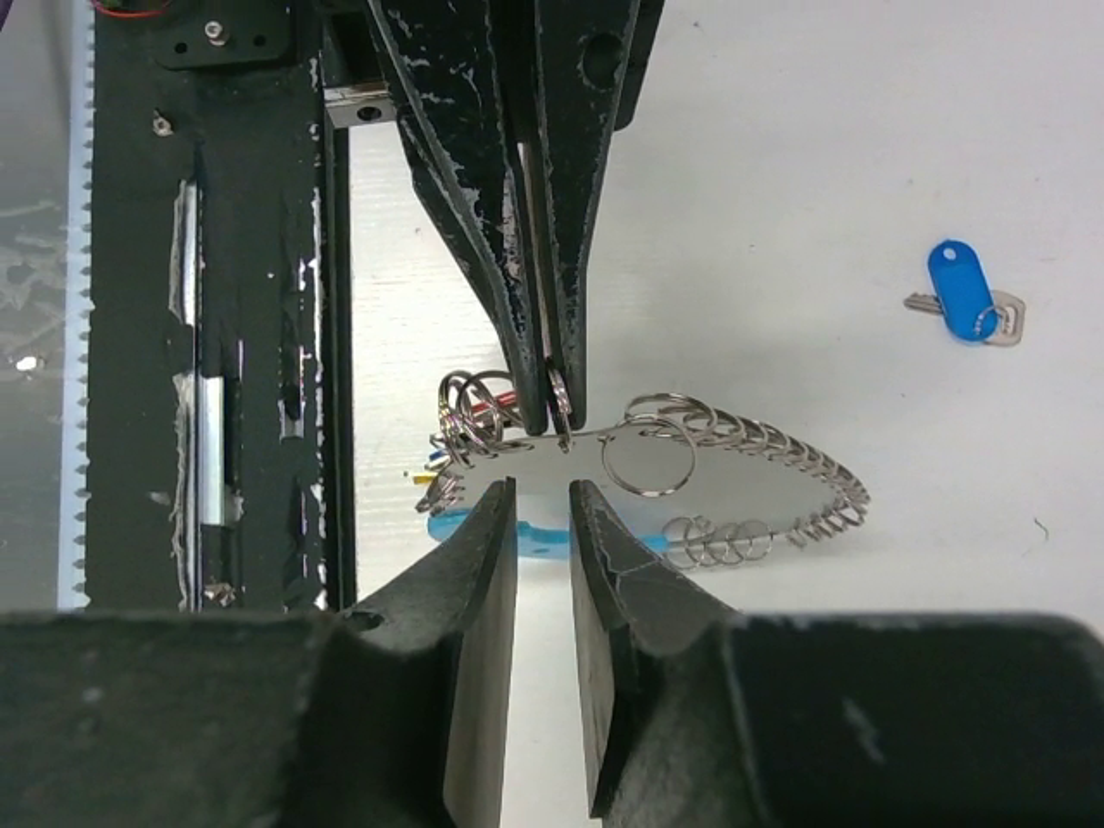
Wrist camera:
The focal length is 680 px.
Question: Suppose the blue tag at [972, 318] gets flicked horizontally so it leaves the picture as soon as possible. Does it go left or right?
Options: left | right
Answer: right

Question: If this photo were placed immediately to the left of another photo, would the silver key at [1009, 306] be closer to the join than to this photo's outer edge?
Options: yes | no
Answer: yes

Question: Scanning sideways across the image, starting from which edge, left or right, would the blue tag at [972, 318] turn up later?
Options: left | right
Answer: left

